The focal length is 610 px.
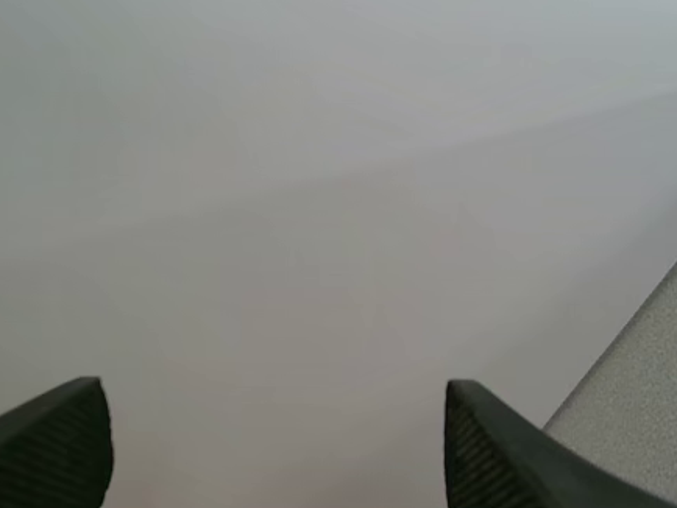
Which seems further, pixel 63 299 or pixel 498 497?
pixel 63 299

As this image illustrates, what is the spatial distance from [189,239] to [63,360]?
5.50 inches

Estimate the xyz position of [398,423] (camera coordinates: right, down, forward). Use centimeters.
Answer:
(5.3, 14.8, 53.1)

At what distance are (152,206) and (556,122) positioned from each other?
10.62 inches

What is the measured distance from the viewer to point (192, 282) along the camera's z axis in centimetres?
42.7

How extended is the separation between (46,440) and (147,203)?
1.026 feet

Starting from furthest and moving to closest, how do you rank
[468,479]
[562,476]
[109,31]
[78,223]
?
[78,223], [109,31], [468,479], [562,476]

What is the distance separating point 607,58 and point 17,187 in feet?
1.238

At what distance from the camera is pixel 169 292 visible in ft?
1.405

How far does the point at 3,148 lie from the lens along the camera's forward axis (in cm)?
35.9

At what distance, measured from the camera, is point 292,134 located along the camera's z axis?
375 millimetres

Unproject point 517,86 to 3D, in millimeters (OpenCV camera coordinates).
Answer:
(113, -106, 376)

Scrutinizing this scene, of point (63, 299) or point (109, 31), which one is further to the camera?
point (63, 299)

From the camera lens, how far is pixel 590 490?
7.1cm

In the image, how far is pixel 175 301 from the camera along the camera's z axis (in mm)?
433

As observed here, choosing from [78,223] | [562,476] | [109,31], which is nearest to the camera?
[562,476]

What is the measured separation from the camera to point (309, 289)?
443 millimetres

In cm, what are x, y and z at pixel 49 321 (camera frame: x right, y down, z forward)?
(-20.3, 4.8, 42.7)

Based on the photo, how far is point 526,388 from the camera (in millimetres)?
530

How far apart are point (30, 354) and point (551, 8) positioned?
0.420 metres

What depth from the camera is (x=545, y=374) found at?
0.522m

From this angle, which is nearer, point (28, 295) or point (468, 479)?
point (468, 479)

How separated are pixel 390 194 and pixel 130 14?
0.631 feet
